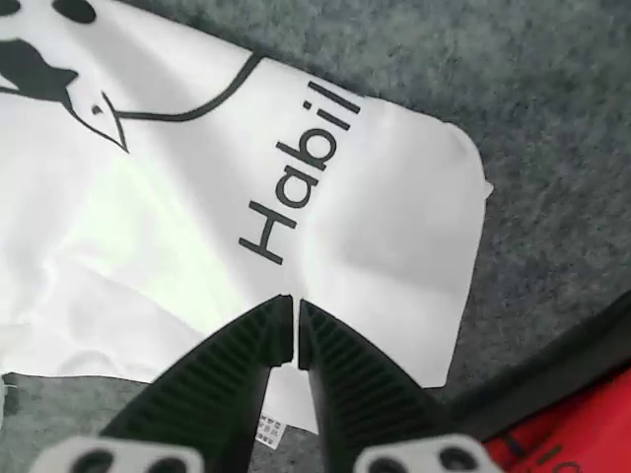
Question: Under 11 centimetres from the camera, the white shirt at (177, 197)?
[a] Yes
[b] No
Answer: [b] No

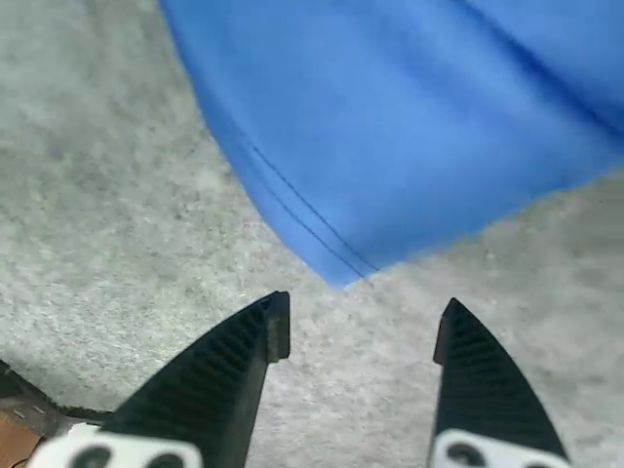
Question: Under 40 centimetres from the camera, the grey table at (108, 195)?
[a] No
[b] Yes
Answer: [b] Yes

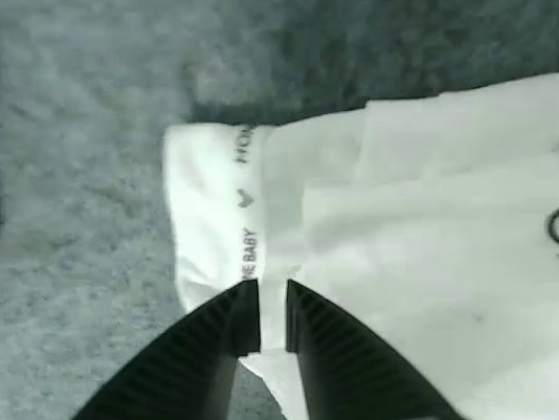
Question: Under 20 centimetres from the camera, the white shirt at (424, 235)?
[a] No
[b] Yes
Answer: [b] Yes

